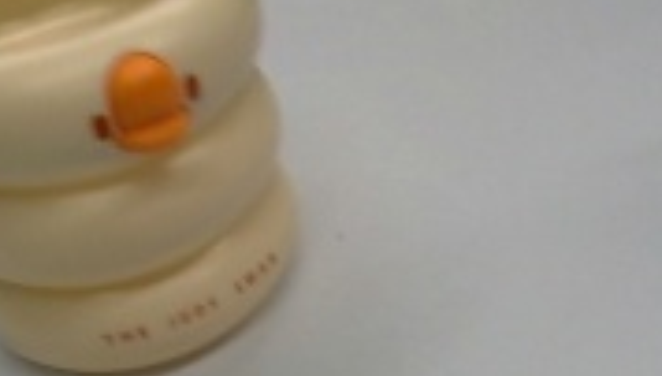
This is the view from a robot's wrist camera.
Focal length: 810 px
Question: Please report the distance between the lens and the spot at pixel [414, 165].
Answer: Looks like 29.0 cm.

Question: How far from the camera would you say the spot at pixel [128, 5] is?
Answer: I'd estimate 24.0 cm.

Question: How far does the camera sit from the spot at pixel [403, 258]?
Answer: Around 25.1 cm.

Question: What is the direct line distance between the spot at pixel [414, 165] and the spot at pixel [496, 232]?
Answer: They're about 4.6 cm apart.

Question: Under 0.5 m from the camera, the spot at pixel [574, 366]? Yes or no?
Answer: Yes.

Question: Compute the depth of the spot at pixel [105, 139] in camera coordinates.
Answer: The spot at pixel [105, 139] sits about 17.4 cm away.

